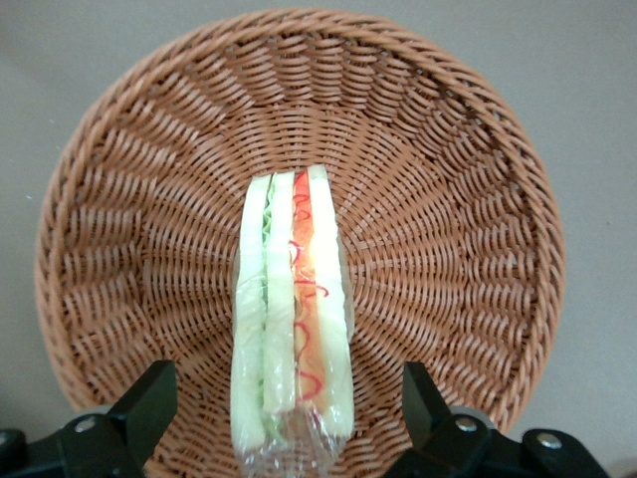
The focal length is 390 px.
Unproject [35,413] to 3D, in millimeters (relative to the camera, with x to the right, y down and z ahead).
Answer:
(-197, 117, 265)

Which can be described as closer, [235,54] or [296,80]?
[235,54]

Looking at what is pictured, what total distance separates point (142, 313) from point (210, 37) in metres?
0.17

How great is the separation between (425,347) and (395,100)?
0.16 meters

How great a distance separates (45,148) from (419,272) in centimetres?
26.2

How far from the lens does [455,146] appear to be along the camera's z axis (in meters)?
0.24

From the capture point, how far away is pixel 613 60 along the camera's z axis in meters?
0.27

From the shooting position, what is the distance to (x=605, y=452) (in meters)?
0.29

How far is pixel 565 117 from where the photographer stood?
27.2 centimetres

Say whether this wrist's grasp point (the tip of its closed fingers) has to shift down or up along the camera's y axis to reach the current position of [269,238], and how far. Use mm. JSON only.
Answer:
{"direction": "up", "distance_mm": 55}

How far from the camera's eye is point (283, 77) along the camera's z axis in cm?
23.1

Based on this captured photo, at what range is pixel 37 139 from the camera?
25.5cm

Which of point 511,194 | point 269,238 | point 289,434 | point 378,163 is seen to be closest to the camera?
point 289,434

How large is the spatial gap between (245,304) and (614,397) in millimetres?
288

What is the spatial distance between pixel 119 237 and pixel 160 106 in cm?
8.5

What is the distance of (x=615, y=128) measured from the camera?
0.27 m

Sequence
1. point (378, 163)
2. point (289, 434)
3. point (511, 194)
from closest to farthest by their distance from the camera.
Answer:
point (289, 434)
point (511, 194)
point (378, 163)

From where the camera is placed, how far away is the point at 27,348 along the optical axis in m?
0.26

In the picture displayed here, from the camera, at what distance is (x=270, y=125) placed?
250mm

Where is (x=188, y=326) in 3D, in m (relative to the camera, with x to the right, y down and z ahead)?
(-0.088, 0.054, 0.255)

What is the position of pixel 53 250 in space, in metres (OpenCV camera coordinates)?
(-0.145, 0.003, 0.208)

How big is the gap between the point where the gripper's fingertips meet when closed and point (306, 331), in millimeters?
16

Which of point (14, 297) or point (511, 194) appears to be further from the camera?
point (14, 297)

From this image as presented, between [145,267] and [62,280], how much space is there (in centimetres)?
4.9

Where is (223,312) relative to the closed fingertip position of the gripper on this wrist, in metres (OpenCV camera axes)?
(-0.053, -0.007, 0.094)

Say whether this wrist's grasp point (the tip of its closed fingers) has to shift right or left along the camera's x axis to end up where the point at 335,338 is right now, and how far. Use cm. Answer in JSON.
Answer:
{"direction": "right", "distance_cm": 1.8}

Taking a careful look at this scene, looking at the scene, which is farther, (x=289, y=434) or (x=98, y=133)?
(x=98, y=133)
